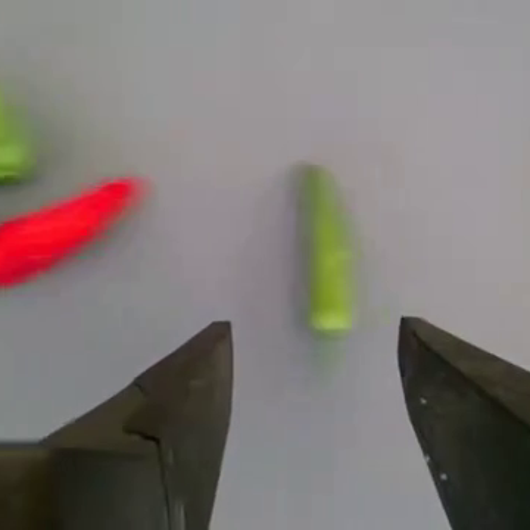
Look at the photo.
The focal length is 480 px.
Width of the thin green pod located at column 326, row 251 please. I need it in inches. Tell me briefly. Probably around 0.6 inches.
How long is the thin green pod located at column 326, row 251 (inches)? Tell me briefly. Roughly 2.2 inches.
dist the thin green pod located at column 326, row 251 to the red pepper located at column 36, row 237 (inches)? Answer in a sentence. They're about 3.5 inches apart.
